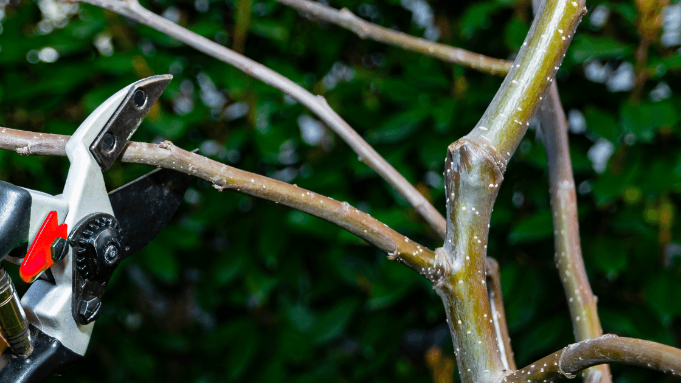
Longest visible extent of the red safety lever?
~33 millimetres
how wide the red safety lever is?
~12 millimetres
Can you see whether the curved cutting blade or the red safety lever is farther from the camera?
The curved cutting blade
